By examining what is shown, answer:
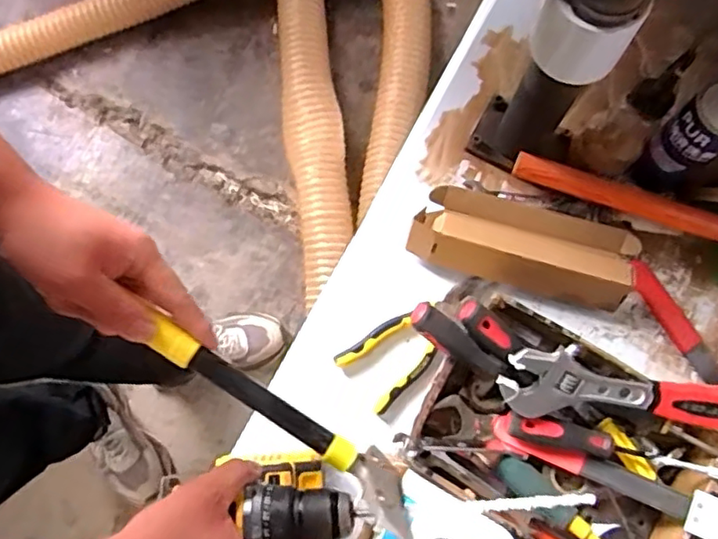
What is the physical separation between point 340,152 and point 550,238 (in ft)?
2.168

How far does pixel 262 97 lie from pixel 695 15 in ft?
3.176

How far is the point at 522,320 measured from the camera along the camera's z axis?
0.675 meters

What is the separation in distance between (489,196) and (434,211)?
69mm

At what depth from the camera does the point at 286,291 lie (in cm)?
130.1

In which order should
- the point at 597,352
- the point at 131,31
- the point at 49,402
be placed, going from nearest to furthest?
the point at 597,352 < the point at 49,402 < the point at 131,31

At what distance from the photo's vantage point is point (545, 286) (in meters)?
0.694

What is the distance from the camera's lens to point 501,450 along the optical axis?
2.160 feet

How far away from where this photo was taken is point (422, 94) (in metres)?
1.279

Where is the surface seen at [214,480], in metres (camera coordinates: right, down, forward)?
(-0.101, 0.148, 0.432)

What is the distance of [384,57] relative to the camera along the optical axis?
1.374m

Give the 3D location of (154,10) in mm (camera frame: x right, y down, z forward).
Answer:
(-482, -610, 1450)

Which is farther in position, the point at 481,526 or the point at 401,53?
the point at 401,53

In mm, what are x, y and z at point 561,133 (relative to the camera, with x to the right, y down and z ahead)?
(248, -166, 756)

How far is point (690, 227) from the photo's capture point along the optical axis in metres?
0.693

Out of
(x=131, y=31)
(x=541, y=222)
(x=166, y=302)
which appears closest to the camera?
(x=166, y=302)

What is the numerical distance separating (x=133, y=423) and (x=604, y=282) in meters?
0.941

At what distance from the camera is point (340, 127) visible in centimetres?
130.4

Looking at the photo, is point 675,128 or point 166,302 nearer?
point 166,302

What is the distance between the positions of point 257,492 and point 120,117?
1230 millimetres

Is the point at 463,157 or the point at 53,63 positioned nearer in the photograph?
the point at 463,157

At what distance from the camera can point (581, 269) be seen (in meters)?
0.670

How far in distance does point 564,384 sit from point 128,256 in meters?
0.429
